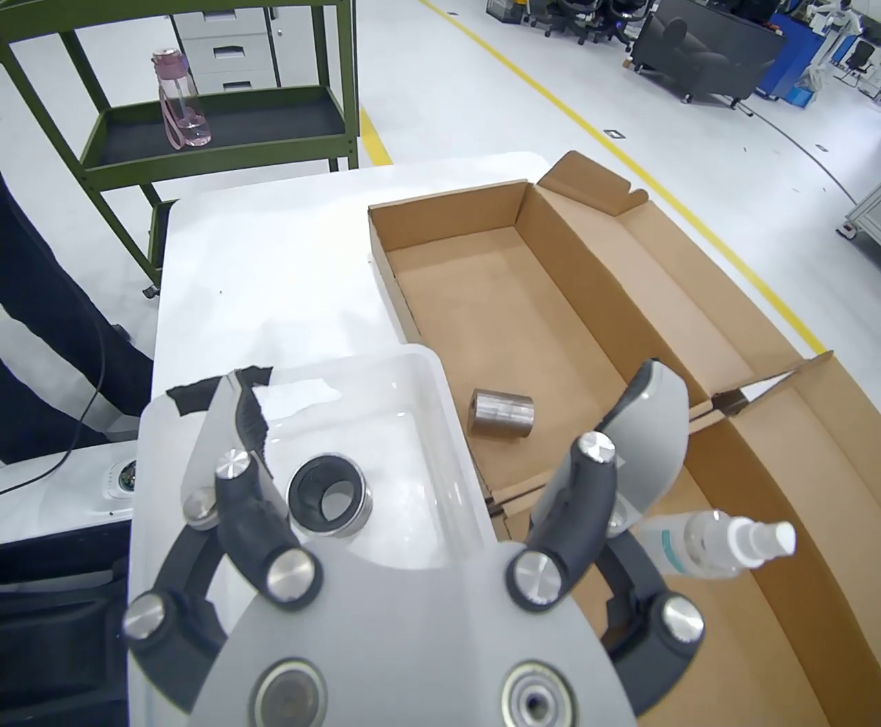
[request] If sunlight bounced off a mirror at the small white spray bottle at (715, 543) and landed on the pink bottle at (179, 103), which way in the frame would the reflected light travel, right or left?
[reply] left
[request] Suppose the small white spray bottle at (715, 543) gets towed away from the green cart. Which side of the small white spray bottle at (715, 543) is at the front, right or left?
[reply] right
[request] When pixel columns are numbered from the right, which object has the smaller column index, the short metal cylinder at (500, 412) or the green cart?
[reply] the short metal cylinder
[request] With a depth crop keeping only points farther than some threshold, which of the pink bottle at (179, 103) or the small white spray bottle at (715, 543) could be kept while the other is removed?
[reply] the pink bottle
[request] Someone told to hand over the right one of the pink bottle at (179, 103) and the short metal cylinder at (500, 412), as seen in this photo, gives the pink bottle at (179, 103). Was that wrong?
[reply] yes
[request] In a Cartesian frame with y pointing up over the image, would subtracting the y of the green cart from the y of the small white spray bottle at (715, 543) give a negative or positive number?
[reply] negative
